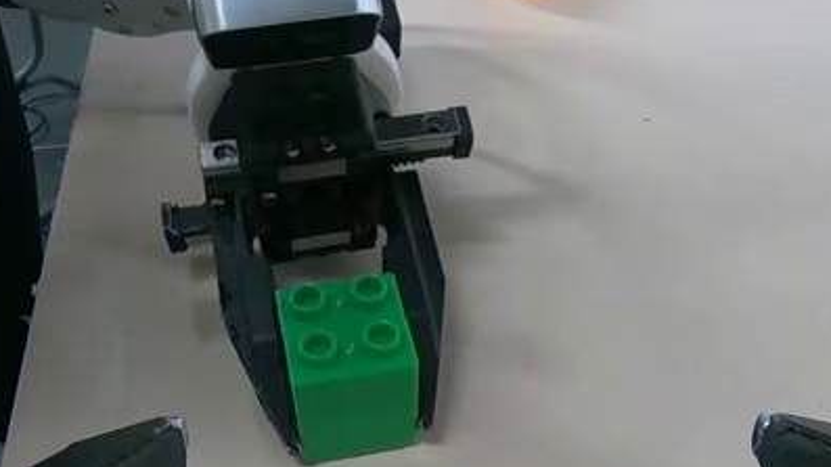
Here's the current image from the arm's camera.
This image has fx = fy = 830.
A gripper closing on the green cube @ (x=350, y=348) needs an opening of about 0.031 m.
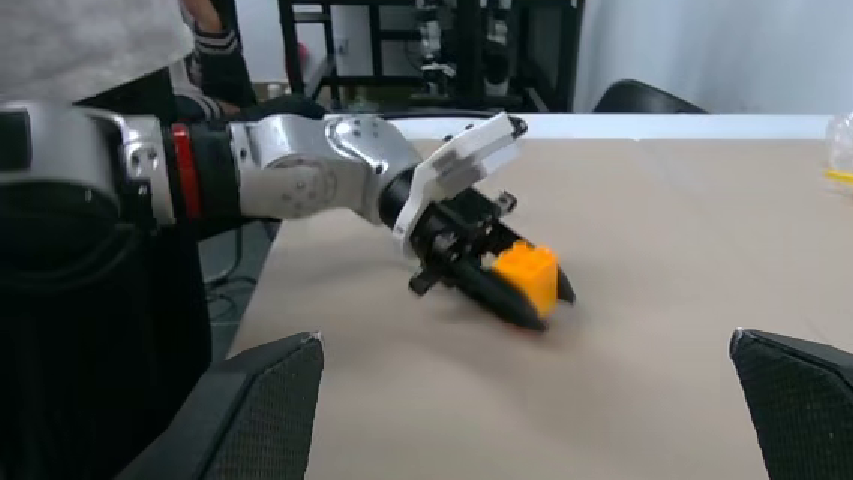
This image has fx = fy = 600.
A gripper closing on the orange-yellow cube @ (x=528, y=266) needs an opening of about 0.043 m.
